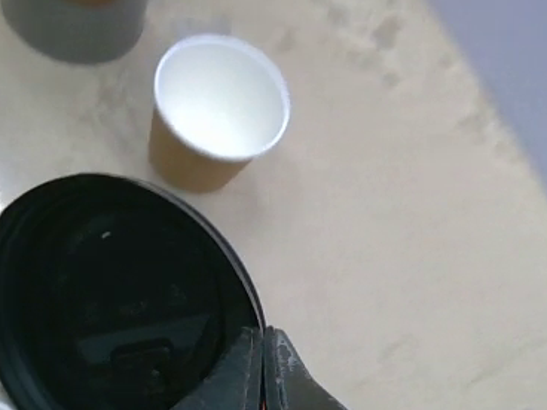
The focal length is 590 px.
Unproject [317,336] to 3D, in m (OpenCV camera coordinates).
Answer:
(0.033, 0.099, 0.433)

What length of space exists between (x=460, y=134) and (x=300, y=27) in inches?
7.20

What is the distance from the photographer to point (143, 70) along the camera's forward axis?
1.547 ft

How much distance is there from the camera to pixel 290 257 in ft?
1.484

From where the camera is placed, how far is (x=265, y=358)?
0.382 feet

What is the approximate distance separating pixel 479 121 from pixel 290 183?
0.233m

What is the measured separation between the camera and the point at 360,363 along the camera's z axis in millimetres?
437

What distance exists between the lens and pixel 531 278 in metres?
0.538

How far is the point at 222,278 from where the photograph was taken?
0.524ft

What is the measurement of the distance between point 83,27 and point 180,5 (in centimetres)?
12.0

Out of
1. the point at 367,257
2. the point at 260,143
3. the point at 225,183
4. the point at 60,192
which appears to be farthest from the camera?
the point at 367,257

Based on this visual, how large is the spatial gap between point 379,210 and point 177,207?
0.363m

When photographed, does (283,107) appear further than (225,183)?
No

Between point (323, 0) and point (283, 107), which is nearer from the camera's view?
point (283, 107)

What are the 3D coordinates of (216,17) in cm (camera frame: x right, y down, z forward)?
(-4.9, -16.0, 52.1)

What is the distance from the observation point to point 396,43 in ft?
1.949

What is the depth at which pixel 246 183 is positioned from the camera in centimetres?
46.4

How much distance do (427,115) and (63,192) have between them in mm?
463

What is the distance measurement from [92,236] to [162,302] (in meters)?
0.028

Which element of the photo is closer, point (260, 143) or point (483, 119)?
point (260, 143)

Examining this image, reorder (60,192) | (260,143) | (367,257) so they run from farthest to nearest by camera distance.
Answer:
(367,257), (260,143), (60,192)

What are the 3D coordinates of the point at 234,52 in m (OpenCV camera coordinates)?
(-0.026, -0.100, 0.399)

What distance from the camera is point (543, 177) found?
59.4 cm
